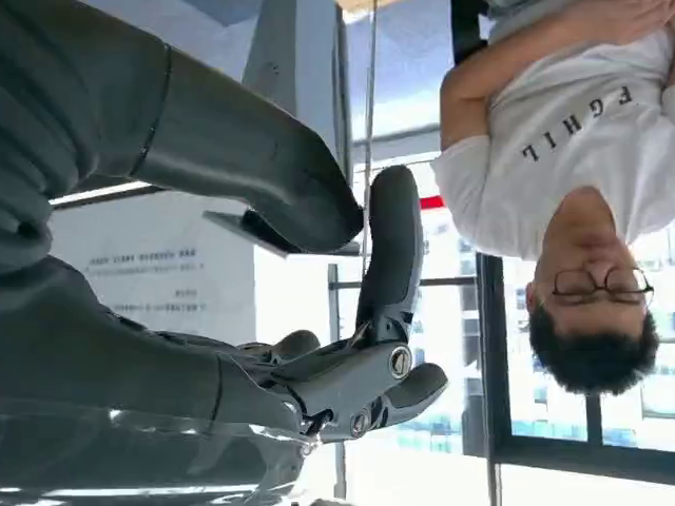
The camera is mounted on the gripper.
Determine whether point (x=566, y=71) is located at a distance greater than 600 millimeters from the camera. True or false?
true
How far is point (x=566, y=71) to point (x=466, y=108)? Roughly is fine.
179 millimeters
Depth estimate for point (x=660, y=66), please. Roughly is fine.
735 millimeters
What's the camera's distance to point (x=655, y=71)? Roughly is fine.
735 millimeters
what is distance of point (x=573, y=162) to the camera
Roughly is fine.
741 millimeters
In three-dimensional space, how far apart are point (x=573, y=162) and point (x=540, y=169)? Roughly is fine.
52 millimeters
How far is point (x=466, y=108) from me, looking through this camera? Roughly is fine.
845 millimeters
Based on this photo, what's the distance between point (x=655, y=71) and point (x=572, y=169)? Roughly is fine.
222 millimeters
